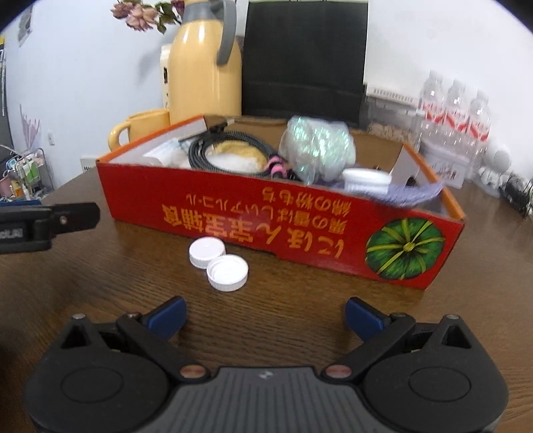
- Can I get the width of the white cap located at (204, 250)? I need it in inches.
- Looks like 1.2 in.
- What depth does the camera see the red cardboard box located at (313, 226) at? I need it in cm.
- Roughly 16.9 cm from the viewpoint.
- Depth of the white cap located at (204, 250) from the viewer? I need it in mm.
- 191 mm or so.
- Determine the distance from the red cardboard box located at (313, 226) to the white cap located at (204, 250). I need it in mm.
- Roughly 86 mm.
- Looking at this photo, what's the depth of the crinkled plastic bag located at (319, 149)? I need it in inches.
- Estimated at 7.4 in.
